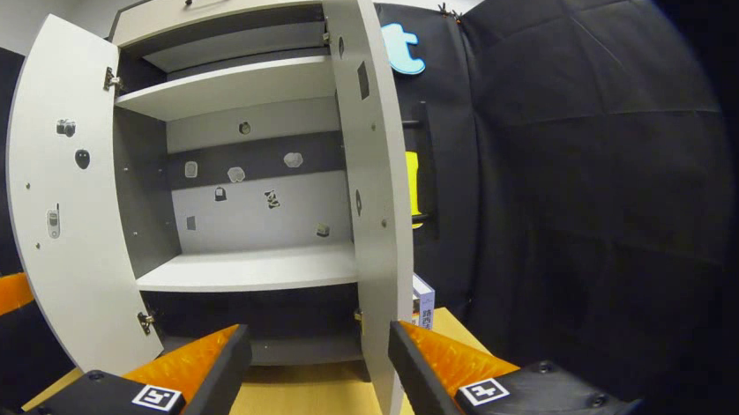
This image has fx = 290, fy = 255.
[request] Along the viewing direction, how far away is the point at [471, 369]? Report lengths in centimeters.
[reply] 9.2
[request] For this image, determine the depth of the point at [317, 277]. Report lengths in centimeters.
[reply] 48.4
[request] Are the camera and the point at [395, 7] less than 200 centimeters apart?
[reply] Yes
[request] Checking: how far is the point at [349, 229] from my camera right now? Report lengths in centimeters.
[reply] 74.3
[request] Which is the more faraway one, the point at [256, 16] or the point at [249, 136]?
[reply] point at [249, 136]
